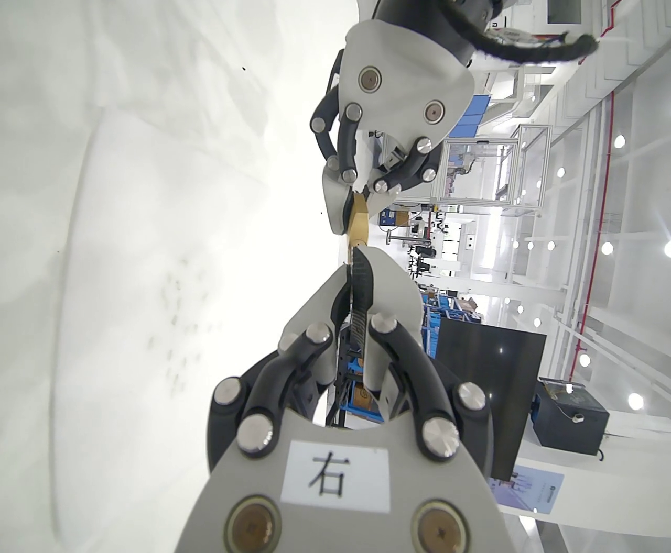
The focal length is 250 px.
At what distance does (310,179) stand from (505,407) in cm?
237.0

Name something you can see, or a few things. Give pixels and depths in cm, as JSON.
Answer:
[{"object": "lock", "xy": [359, 225], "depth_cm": 15.9}]

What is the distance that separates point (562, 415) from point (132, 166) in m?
3.493

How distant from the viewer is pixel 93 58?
0.124 m

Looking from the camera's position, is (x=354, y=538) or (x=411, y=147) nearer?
(x=354, y=538)

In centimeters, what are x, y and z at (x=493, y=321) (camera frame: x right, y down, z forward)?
(390.3, 138.3, 627.9)

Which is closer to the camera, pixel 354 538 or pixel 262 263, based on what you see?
pixel 354 538

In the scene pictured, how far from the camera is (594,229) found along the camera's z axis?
4.672m

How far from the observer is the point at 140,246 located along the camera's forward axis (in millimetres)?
168

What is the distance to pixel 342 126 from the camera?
0.142 meters

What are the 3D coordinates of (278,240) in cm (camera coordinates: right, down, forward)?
(-7.8, -3.4, 31.6)

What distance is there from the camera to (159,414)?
19.3 centimetres

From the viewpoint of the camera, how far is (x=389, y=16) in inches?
4.53

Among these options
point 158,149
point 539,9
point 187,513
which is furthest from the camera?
point 539,9

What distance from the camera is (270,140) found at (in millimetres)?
278

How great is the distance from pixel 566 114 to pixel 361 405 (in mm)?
7080

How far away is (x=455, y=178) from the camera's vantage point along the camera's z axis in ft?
10.398

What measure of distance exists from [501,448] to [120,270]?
2.711 metres
